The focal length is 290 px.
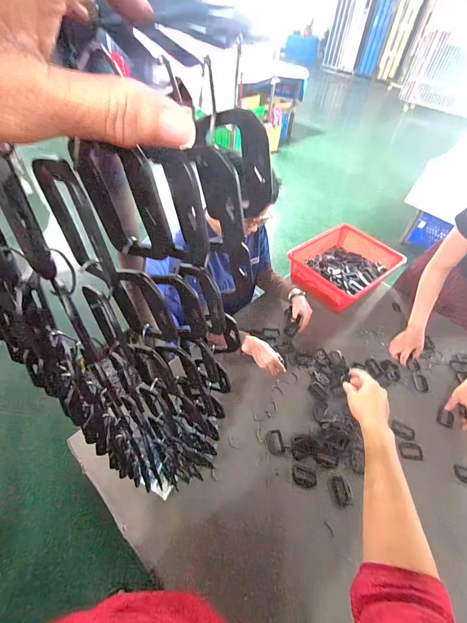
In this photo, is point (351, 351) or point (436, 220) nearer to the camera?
point (351, 351)

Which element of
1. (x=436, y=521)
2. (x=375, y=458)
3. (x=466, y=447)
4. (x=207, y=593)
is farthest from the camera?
(x=466, y=447)

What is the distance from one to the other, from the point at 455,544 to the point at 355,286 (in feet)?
2.458

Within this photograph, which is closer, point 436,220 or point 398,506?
point 398,506

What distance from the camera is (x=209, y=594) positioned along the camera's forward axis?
23.81 inches

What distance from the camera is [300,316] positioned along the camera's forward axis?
100.2 cm

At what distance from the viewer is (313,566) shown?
0.622 meters

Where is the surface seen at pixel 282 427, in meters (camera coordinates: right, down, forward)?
(0.133, 0.316, 0.801)

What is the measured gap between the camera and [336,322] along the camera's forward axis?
104.5cm

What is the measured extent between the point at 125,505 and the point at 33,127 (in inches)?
30.16

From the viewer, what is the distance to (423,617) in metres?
0.272

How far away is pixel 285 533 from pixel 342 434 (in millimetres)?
271

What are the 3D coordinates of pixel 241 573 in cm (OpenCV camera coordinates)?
(1.6, 56.1, 63.2)

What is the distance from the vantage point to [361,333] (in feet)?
3.386

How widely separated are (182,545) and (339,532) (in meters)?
0.347

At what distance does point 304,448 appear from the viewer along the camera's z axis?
2.524 feet

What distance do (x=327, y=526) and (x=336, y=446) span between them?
0.577 feet

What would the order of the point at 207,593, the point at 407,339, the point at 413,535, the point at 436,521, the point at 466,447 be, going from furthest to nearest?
the point at 407,339 > the point at 466,447 > the point at 436,521 > the point at 207,593 > the point at 413,535

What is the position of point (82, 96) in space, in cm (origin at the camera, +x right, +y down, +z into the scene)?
(-4.6, -6.6, 9.0)

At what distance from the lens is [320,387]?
2.922 ft

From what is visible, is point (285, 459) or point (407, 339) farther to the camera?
point (407, 339)

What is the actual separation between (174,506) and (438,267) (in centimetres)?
97.7

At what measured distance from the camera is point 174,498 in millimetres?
682
